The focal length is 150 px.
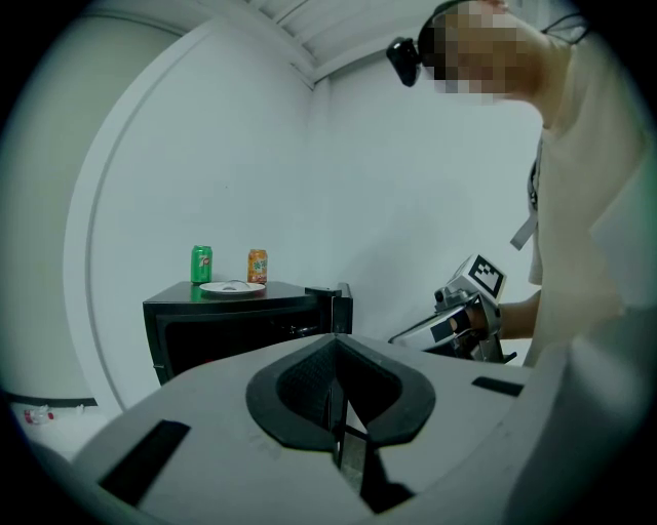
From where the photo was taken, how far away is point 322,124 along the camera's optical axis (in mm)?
869

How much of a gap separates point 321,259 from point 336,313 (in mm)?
496

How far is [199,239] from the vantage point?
0.478 m

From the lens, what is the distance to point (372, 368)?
6.5 centimetres

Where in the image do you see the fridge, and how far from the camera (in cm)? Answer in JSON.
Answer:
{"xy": [246, 318], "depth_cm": 25.2}

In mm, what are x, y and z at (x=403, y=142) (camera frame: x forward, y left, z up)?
(622, -358, 599)

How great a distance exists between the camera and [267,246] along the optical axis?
721 millimetres

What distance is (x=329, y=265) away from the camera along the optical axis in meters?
0.802

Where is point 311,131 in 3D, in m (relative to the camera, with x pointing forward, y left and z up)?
(0.896, 0.145, 0.911)

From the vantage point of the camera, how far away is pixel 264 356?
7.2 cm

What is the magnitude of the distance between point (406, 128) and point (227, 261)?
107.2cm

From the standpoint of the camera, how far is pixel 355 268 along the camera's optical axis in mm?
730

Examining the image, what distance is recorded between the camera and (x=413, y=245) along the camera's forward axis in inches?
23.80

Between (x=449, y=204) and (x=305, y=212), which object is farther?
(x=305, y=212)

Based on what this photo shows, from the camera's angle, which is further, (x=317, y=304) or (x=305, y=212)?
(x=305, y=212)

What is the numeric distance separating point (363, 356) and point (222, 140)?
885mm

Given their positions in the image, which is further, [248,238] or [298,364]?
[248,238]

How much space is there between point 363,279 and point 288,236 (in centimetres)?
45.6
